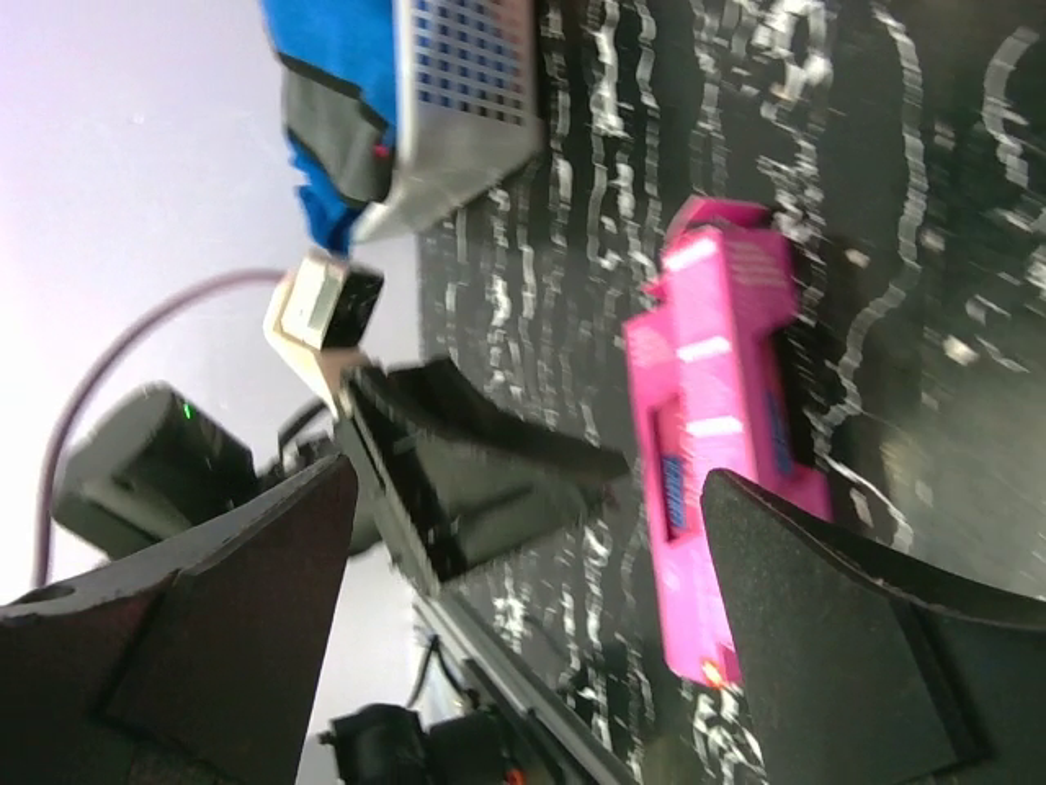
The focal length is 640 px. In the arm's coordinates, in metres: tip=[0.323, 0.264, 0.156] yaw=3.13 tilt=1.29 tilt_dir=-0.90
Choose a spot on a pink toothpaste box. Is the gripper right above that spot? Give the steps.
Pink toothpaste box: pixel (703, 363)
Going straight down, the gripper lands at: (922, 450)
Gap right in the picture ~ -0.060 m
Gap up in the picture ~ 0.030 m
Picture right, in the arm's axes = (cos(yaw), sin(yaw)) = (cos(3.13), sin(3.13)) = (-1.000, 0.012)
Picture up, in the arm's axes = (-sin(yaw), cos(yaw)) = (-0.012, -1.000)
Move = gap right * picture right + gap up * picture up = -0.060 * (-1.000, 0.012) + 0.030 * (-0.012, -1.000) = (0.060, -0.031) m
Goal = tip + move = (0.323, 0.264) + (0.060, -0.031) = (0.383, 0.233) m
Length of the move = sqrt(0.060**2 + (-0.031)**2) = 0.068 m
Lined up (within 0.02 m)? 0.068 >= 0.02, so no
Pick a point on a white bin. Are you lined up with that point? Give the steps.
White bin: pixel (466, 97)
Going straight down, the gripper lands at: (922, 450)
Gap right in the picture ~ -0.238 m
Gap up in the picture ~ 0.198 m
Picture right, in the arm's axes = (cos(yaw), sin(yaw)) = (cos(3.13), sin(3.13)) = (-1.000, 0.012)
Picture up, in the arm's axes = (-sin(yaw), cos(yaw)) = (-0.012, -1.000)
Move = gap right * picture right + gap up * picture up = -0.238 * (-1.000, 0.012) + 0.198 * (-0.012, -1.000) = (0.236, -0.201) m
Goal = tip + move = (0.323, 0.264) + (0.236, -0.201) = (0.559, 0.063) m
Length of the move = sqrt(0.236**2 + (-0.201)**2) = 0.310 m
Lined up (within 0.02 m)? 0.310 >= 0.02, so no
